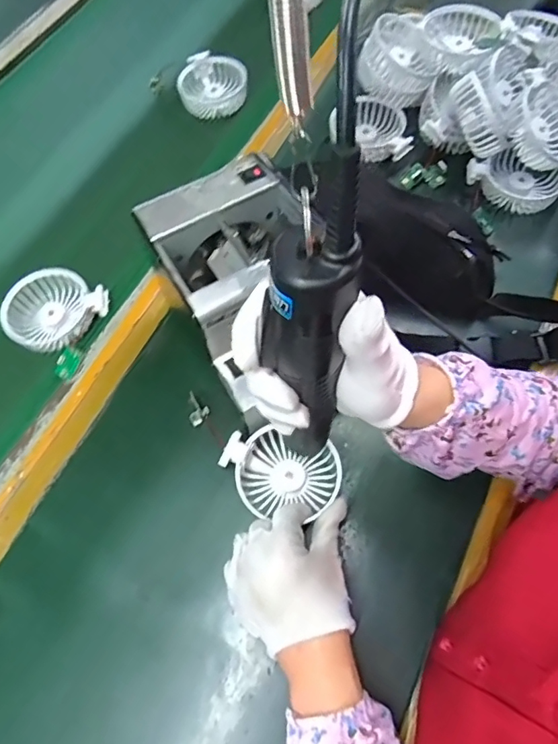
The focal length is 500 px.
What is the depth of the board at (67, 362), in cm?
51.7
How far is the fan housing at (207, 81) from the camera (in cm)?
67.1
